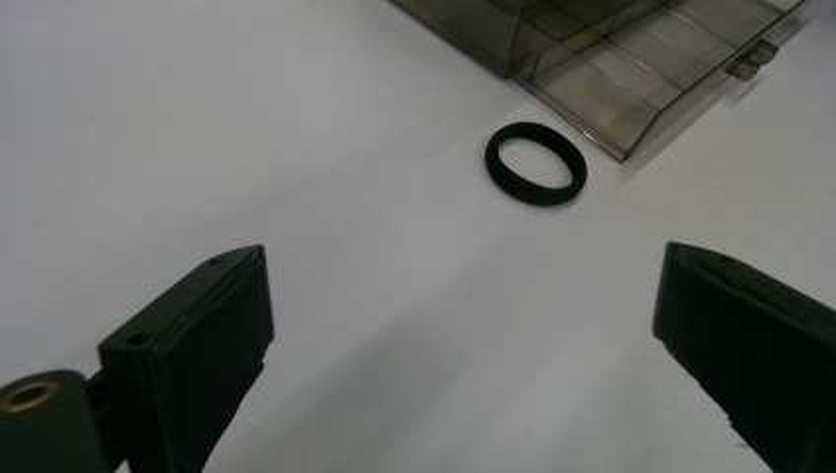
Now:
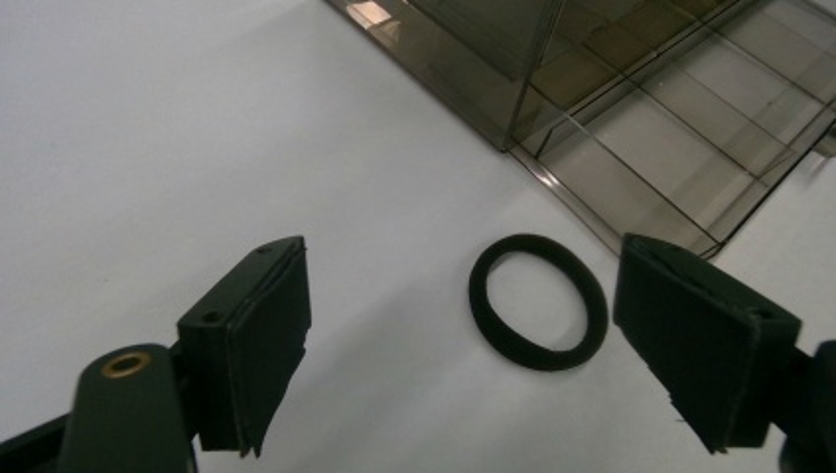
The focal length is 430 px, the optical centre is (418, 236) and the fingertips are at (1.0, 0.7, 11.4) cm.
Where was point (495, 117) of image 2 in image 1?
[498, 52]
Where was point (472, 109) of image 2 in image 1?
[479, 48]
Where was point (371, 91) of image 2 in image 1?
[401, 41]
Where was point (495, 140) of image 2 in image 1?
[498, 70]
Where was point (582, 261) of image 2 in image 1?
[568, 139]
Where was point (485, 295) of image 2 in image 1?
[498, 158]
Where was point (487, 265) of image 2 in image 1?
[497, 144]
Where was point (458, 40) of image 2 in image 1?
out of view
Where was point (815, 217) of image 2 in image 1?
[740, 123]
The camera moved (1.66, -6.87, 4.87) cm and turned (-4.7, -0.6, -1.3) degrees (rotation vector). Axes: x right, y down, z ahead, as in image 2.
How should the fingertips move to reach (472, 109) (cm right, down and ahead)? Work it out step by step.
Match in image 1: (479, 48)
Lens distortion: small
Without the rotation = (479, 48) rotated by (4.7, 0.6, 1.3) degrees = (491, 6)
Shift in y = 6 - 109 = -103 px
Pixels from centre = 6 - 236 = -230 px
Depth = (focal length · move down - pixels from centre · move ahead) / shift = (430 · (-6.87) - (-230) · 4.87) / (-103) = (-2954.1 - (-1120.1)) / (-103) = -1834 / (-103) = 17.8 cm
Right of the camera = (x - centre x) · depth / focal length = (472 - 418) · 17.8 / 430 = 2.2 cm
Down from the camera = (y - centre y) · depth / focal length = (109 - 236) · 17.8 / 430 = -5.3 cm
Offset = (right, down, depth) - fingertips = (2.2, -5.3, 17.8) - (1.0, 0.7, 11.4) = (1.2, -6.0, 6.4) cm
Would the fingertips close on that exact spot? no
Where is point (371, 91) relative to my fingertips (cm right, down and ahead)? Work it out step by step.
Match in image 1: (401, 41)
Lens distortion: small
Without the rotation = (401, 41) rotated by (4.7, 0.6, 1.3) degrees = (410, -4)
Shift in y = -4 - 91 = -95 px
Pixels from centre = -4 - 236 = -240 px
Depth = (focal length · move down - pixels from centre · move ahead) / shift = (430 · (-6.87) - (-240) · 4.87) / (-95) = (-2954.1 - (-1168.8)) / (-95) = -1785.3 / (-95) = 18.8 cm
Right of the camera = (x - centre x) · depth / focal length = (371 - 418) · 18.8 / 430 = -2.1 cm
Down from the camera = (y - centre y) · depth / focal length = (91 - 236) · 18.8 / 430 = -6.3 cm
Offset = (right, down, depth) - fingertips = (-2.1, -6.3, 18.8) - (1.0, 0.7, 11.4) = (-3.1, -7.0, 7.4) cm
Would the fingertips close on that exact spot? no
